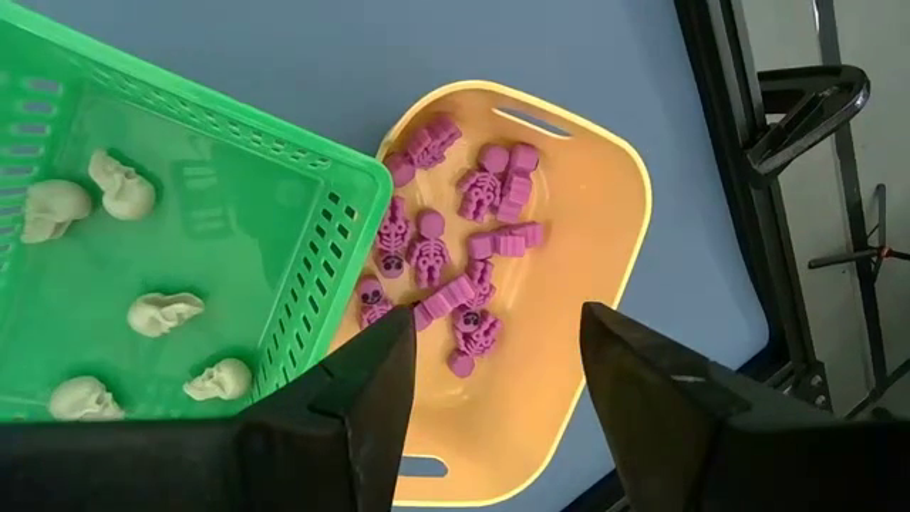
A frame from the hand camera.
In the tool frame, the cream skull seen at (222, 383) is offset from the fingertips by 0.10m left, 0.06m down and 0.06m forward.
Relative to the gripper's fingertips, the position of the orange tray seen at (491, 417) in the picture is lower.
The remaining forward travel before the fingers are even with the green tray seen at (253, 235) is 0.08m.
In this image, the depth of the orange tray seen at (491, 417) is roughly 0.22m.
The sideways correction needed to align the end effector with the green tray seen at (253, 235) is 0.09m left.
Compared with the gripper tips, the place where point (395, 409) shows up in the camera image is lower.
